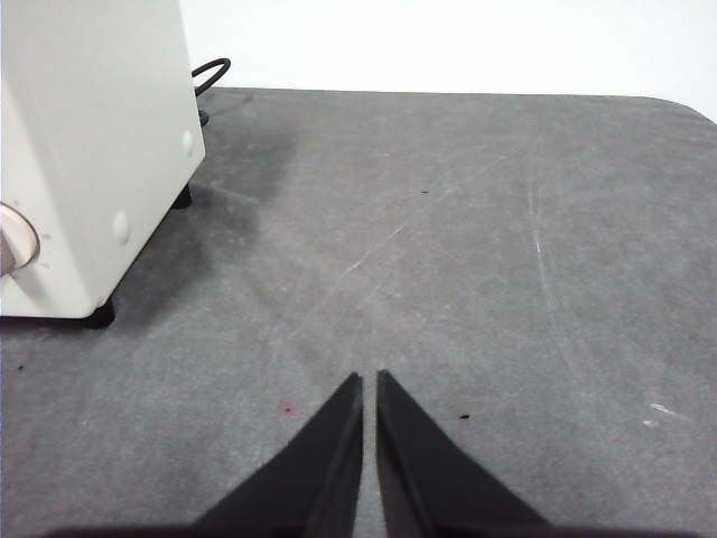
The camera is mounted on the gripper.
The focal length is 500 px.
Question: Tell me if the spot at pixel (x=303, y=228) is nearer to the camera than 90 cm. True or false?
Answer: True.

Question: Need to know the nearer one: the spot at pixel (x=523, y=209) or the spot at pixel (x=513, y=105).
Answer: The spot at pixel (x=523, y=209).

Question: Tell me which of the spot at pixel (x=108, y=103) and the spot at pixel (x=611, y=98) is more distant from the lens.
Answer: The spot at pixel (x=611, y=98).

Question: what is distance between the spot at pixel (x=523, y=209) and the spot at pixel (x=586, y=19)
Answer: Approx. 34.5 cm.

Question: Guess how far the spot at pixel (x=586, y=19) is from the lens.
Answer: Approx. 62.0 cm.

